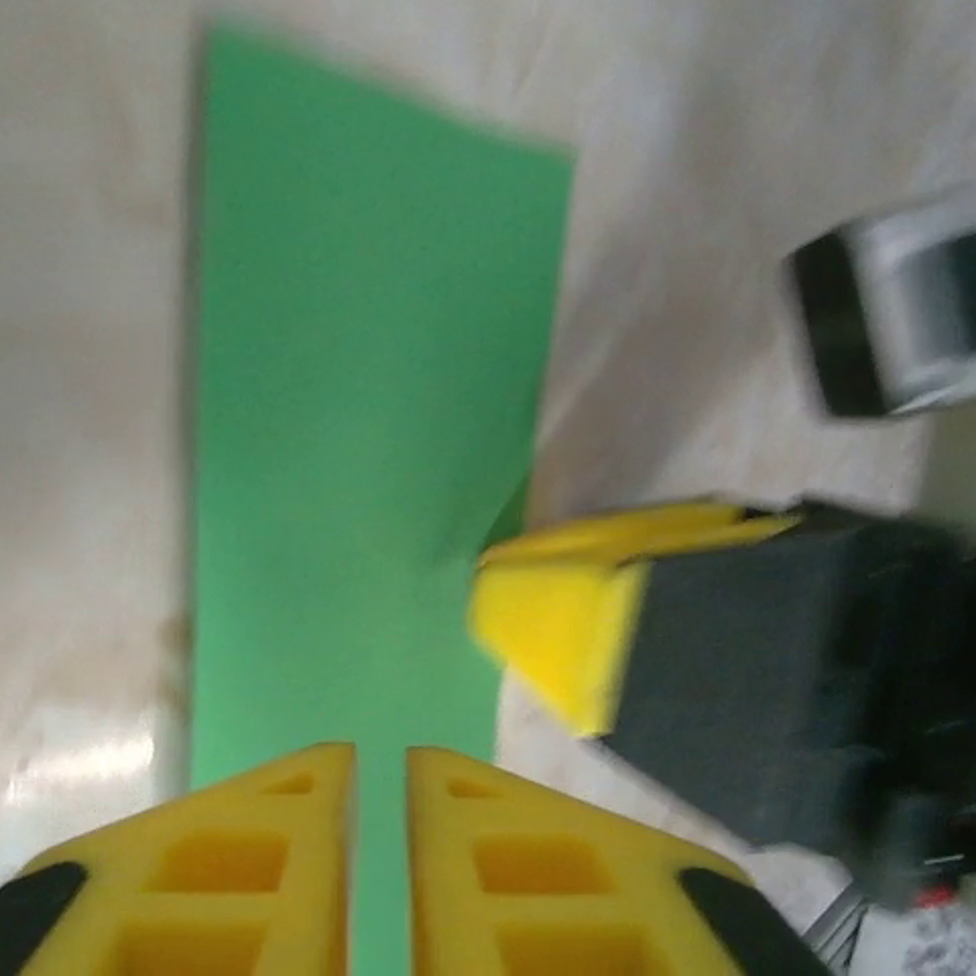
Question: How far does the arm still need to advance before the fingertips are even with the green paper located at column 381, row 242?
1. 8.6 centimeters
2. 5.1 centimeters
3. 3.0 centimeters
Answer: 1

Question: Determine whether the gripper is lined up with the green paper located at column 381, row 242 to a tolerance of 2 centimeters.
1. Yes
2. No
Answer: 2

